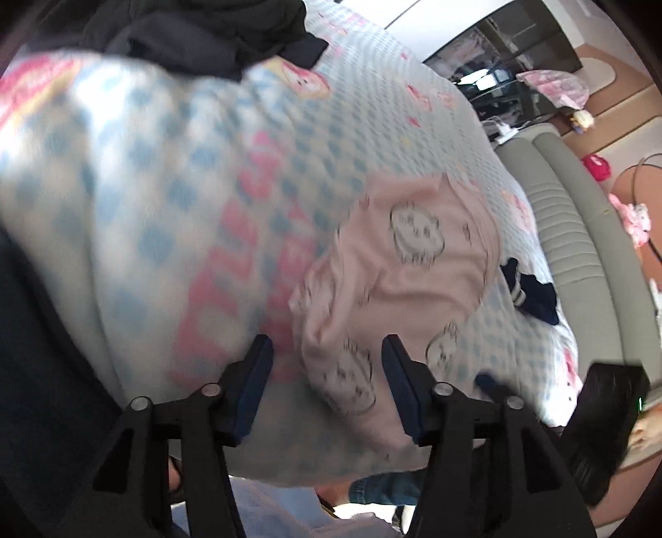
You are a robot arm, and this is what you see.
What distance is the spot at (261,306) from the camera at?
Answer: 11.9 cm
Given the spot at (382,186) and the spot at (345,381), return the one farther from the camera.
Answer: The spot at (382,186)
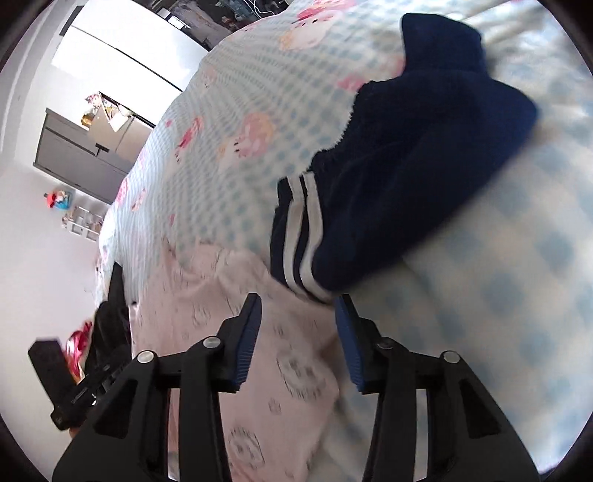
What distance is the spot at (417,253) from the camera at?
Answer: 10.9 cm
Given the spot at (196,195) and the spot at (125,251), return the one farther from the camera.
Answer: The spot at (125,251)
